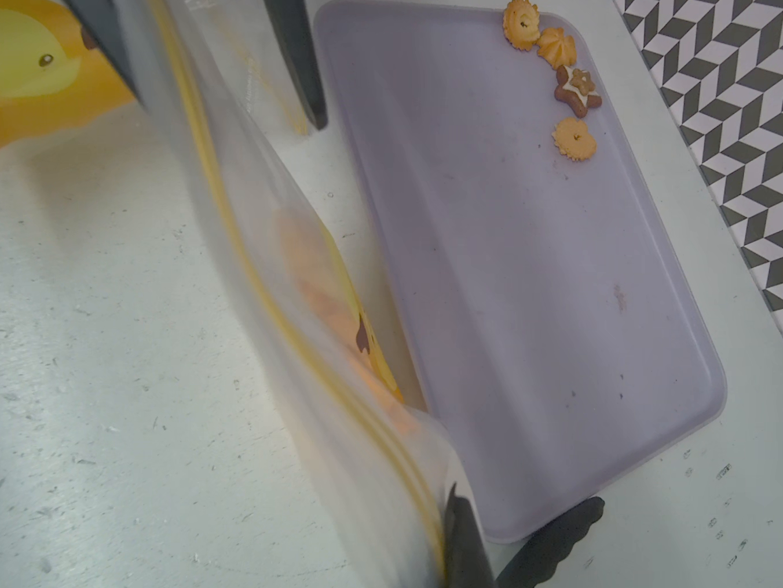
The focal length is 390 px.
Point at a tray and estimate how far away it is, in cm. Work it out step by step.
Location: (564, 358)
Edges: (422, 6), (612, 479)
Size in the image = sqrt((612 - 422)^2 + (479 - 6)^2) = 510 px
Actual size: about 42.5 cm
Distance = focal length * actual size / size in the image = 390 * 42.5 / 510 = 32.5 cm
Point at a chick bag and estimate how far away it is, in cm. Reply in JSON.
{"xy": [24, 78], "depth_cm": 17.5}
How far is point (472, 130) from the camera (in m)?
0.351
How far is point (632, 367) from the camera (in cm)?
34.0
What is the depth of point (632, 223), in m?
0.399
